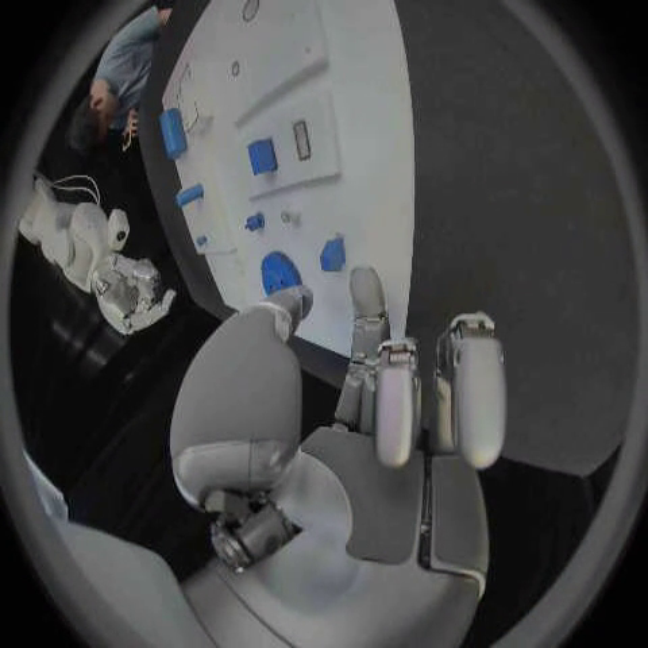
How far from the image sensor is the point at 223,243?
0.236 meters

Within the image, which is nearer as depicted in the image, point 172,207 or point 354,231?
point 354,231

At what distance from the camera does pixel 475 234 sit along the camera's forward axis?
10.0cm

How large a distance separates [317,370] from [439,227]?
23.7cm

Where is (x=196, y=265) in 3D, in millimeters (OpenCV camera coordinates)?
(-293, -108, 347)

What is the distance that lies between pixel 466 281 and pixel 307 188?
146 mm

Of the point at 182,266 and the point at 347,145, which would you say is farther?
the point at 182,266

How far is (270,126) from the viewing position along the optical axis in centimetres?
11.7

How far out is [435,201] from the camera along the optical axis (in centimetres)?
10.4

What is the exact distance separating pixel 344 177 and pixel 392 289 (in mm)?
85

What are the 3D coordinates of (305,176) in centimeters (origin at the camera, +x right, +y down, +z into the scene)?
(-1.7, -9.7, 13.1)

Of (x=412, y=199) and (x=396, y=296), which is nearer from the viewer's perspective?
(x=412, y=199)

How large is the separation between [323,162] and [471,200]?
109mm

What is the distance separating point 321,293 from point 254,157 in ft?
0.412

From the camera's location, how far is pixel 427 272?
0.440ft

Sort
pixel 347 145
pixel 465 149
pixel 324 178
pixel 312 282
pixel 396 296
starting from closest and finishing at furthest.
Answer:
pixel 465 149
pixel 347 145
pixel 324 178
pixel 396 296
pixel 312 282

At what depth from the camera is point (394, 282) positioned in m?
0.151

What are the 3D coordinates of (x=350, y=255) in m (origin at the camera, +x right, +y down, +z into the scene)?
(0.021, -0.049, 0.158)

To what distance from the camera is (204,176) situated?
0.598 ft

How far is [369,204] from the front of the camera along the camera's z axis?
125 millimetres

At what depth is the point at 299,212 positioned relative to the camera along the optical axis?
0.517 feet

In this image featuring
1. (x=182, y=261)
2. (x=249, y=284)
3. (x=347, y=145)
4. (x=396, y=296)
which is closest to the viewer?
(x=347, y=145)

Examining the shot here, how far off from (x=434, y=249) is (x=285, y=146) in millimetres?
136
